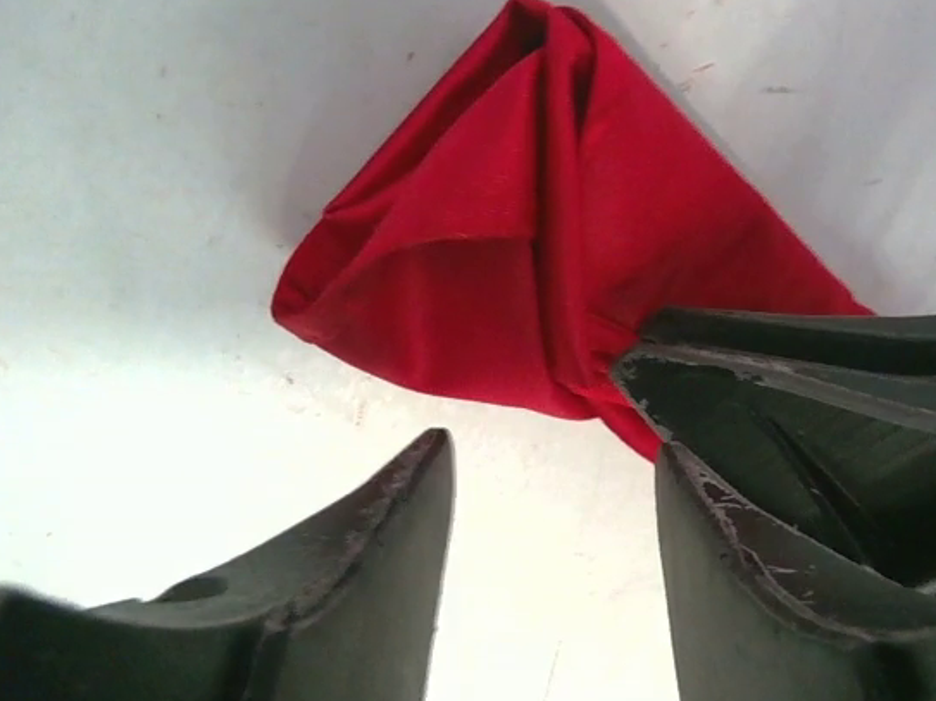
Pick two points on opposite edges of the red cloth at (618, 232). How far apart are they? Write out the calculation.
Physical size ≈ 8.5 cm
Edge pixels: (471, 399), (704, 137)
Apparent size = √((704 - 471)² + (399 - 137)²) = 351 px
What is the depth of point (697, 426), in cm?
17.9
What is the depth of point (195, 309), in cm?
14.4
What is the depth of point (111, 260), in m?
0.133
